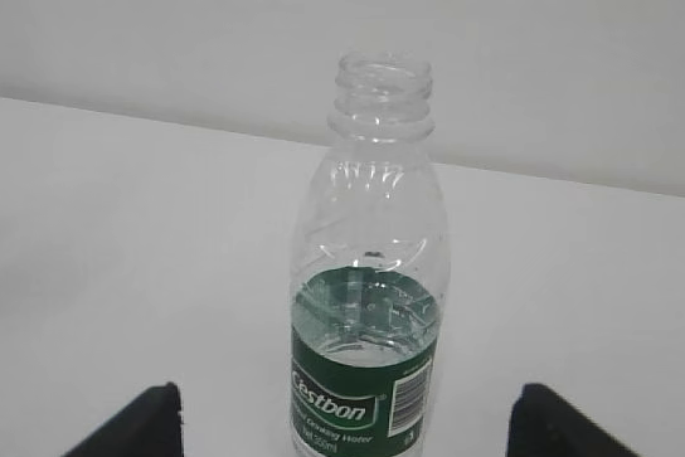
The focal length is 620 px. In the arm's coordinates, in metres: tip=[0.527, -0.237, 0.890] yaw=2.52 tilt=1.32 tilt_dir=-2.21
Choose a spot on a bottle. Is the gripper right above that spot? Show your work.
Bottle: at (379, 314)
Where the gripper would land: below the picture
Gap right in the picture ≈ 0.017 m
Gap up in the picture ≈ 0.080 m
Picture right, in the arm's axes = (cos(yaw), sin(yaw)) = (cos(2.52), sin(2.52)) = (-0.813, 0.582)
Picture up, in the arm's axes = (-sin(yaw), cos(yaw)) = (-0.582, -0.813)
Move = gap right × picture right + gap up × picture up = 0.017 × (-0.813, 0.582) + 0.080 × (-0.582, -0.813) = (-0.060, -0.055) m
Target = tip + move = (0.527, -0.237) + (-0.060, -0.055) = (0.467, -0.292) m
Distance to move = √((-0.060)² + (-0.055)²) = 0.081 m
Lined up (within 0.02 m)? 0.081 ≥ 0.02, so no
